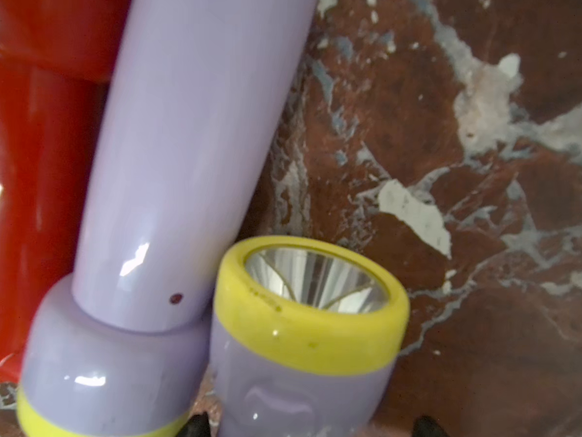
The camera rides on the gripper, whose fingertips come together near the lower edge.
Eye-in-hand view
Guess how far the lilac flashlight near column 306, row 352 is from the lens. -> approximately 6.2 cm
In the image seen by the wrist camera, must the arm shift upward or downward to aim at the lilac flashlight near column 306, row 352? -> up
